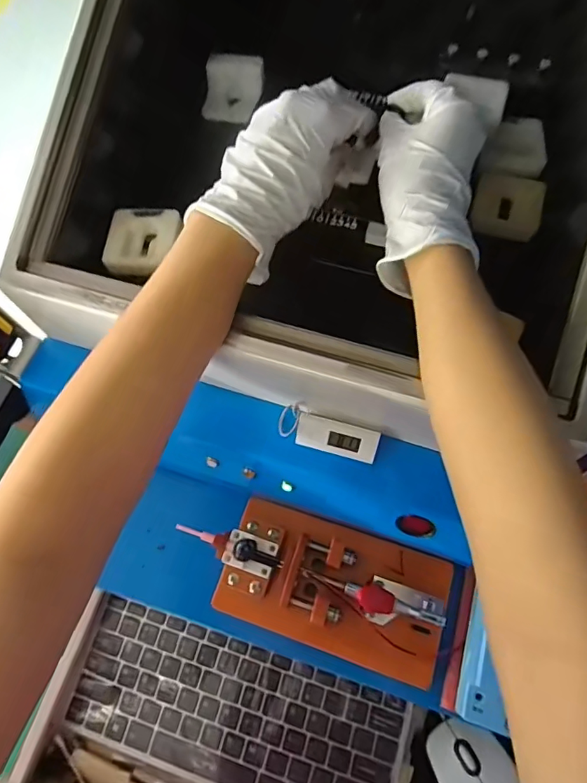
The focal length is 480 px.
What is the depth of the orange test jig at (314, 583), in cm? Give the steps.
Endpoints: (175, 527), (444, 620)
True size ≈ 21.2 cm
Apparent size = √((444 - 175)² + (620 - 527)²) = 285 px
Distance from the camera = focal length · true size / apparent size = 480 · 21.2 / 285 = 35.7 cm
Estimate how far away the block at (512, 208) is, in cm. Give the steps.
Endpoints: (472, 203), (541, 216)
True size ≈ 5.3 cm
Apparent size = √((541 - 472)² + (216 - 203)²) = 70 px
Distance from the camera = focal length · true size / apparent size = 480 · 5.3 / 70 = 36.3 cm
